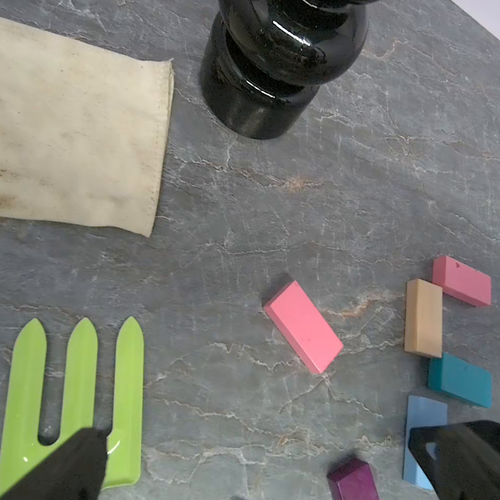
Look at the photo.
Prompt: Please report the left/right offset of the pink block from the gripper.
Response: My estimate is 19.0cm right.

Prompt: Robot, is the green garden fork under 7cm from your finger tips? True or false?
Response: false

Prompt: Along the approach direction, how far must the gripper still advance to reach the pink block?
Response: 21.8cm forward.

